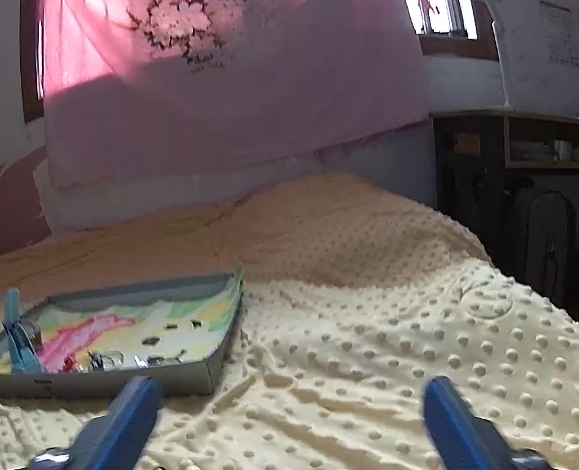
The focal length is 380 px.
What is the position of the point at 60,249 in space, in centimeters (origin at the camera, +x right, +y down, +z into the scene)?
(-77.3, 2.7, 110.2)

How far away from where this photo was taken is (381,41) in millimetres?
1096

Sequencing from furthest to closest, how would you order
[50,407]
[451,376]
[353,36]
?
1. [353,36]
2. [50,407]
3. [451,376]

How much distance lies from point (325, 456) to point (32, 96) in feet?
4.951

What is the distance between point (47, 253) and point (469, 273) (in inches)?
48.79

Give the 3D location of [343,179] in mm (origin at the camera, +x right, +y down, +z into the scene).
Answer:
(147, -154, 1018)

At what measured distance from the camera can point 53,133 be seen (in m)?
1.144

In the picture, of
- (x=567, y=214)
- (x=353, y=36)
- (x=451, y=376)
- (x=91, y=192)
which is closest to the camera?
(x=451, y=376)

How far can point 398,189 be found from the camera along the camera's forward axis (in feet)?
4.030

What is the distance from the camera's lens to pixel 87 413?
0.874 ft

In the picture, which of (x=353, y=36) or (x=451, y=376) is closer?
(x=451, y=376)

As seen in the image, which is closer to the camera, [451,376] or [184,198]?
[451,376]

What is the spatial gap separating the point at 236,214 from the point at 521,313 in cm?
86.4

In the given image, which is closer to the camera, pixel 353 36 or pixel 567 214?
pixel 567 214

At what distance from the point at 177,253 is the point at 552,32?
5.408 feet

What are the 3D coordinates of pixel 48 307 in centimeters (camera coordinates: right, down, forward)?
(-39.6, 10.7, 51.7)

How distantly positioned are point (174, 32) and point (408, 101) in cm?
80.5

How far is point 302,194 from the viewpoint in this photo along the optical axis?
0.954 m

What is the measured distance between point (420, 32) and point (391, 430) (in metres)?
1.337

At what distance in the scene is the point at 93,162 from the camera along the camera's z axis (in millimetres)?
1176

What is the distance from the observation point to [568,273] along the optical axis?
2.812 feet

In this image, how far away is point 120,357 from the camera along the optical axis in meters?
0.372

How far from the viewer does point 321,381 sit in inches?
11.15
